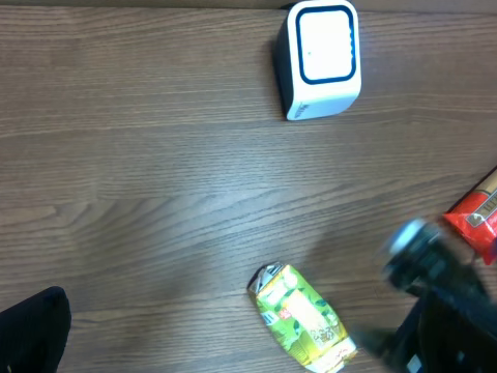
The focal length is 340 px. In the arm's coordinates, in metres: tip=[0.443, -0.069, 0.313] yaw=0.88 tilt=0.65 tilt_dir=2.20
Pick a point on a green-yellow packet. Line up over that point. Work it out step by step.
Green-yellow packet: at (302, 321)
Spot straight below the gripper: (191, 259)
Error right in the picture: about 0.118 m
Error up in the picture: about -0.063 m
Picture right, in the arm's axes = (cos(yaw), sin(yaw)) = (cos(0.88), sin(0.88)) = (0.637, 0.771)
Picture up, in the arm's axes = (-sin(yaw), cos(yaw)) = (-0.771, 0.637)
Move = error right * picture right + error up * picture up = 0.118 * (0.637, 0.771) + (-0.063) * (-0.771, 0.637) = (0.124, 0.051) m
Target = tip + move = (0.443, -0.069) + (0.124, 0.051) = (0.567, -0.018) m
Length of the move = sqrt(0.124^2 + 0.051^2) = 0.134 m
Lined up already (within 0.02 m)? 0.134 >= 0.02, so no
